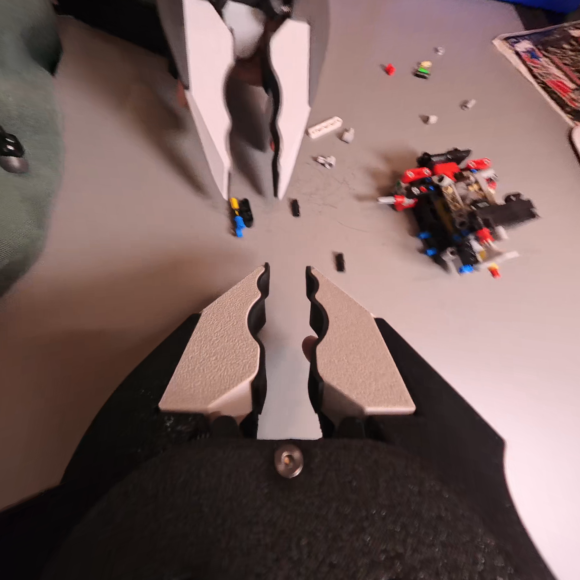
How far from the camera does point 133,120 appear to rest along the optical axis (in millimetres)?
216

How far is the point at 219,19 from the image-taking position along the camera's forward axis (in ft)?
0.443

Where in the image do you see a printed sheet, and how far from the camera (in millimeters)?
[546,62], 322 millimeters

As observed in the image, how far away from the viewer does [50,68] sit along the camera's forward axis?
21.8cm

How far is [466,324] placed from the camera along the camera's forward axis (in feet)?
0.647

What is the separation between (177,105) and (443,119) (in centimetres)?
27.5

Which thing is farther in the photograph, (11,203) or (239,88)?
(239,88)

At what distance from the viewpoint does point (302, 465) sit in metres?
0.050

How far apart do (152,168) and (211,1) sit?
0.115 m

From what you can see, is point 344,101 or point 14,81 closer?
point 14,81

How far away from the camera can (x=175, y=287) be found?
17.8 centimetres

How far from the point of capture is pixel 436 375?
0.072 m

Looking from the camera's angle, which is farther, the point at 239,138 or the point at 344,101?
the point at 344,101

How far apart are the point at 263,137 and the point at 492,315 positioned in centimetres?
25.5

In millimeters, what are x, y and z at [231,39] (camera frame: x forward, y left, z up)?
(140, 34, 144)

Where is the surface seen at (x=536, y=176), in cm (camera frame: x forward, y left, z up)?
(25.7, -26.1, 12.0)

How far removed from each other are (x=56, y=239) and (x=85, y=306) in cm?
5.8

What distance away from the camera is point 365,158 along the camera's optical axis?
0.776 ft
